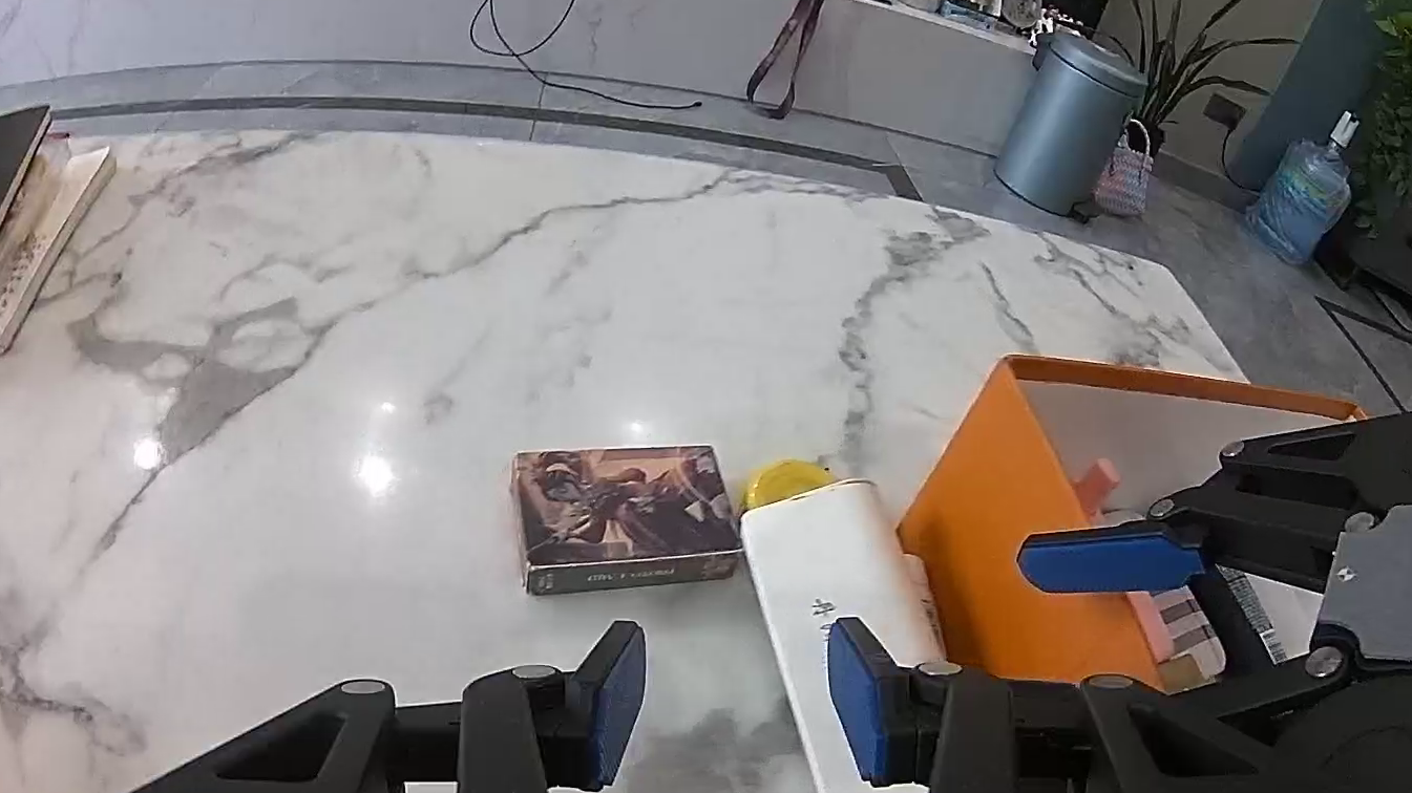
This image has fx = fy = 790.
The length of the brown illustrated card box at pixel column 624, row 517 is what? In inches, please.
3.5 inches
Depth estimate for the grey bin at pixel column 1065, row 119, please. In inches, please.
61.6 inches
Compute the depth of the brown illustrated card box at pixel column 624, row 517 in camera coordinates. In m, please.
0.312 meters
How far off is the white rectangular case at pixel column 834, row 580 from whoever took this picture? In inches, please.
11.1 inches
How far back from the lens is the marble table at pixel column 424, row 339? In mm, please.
383 millimeters
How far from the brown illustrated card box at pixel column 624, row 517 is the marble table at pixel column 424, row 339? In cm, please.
16.2 centimeters
